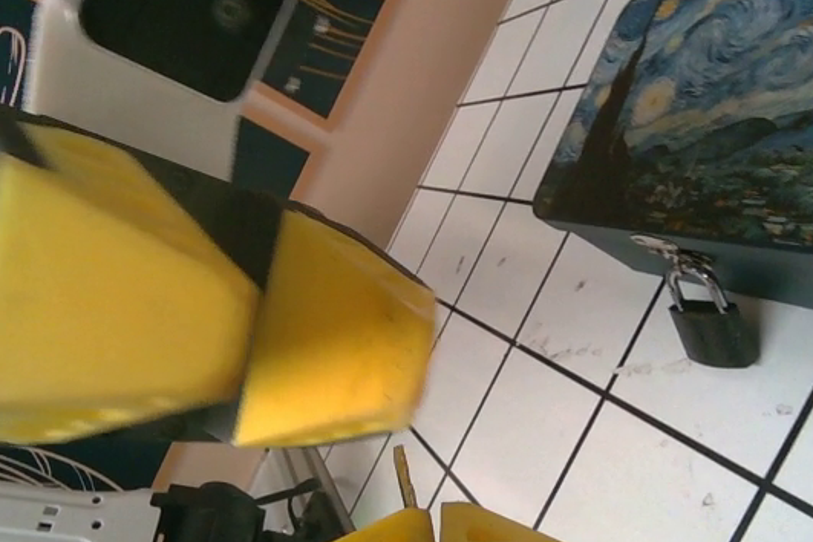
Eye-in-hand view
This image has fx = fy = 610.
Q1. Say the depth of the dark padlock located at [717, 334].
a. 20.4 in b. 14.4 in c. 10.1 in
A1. c.

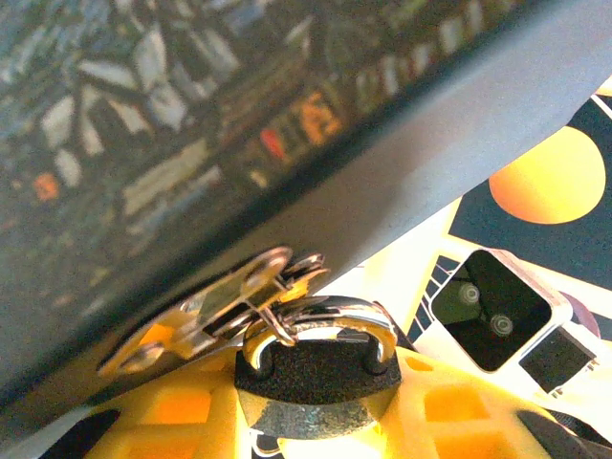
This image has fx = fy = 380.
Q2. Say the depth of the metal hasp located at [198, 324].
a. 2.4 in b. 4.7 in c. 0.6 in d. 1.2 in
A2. a.

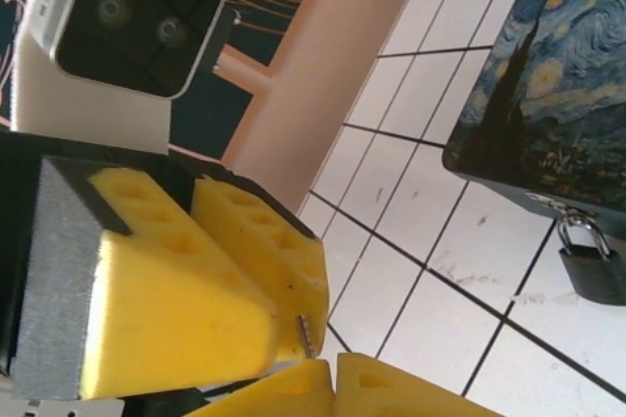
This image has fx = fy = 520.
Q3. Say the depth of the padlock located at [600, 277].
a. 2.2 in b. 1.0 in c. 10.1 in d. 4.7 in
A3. c.

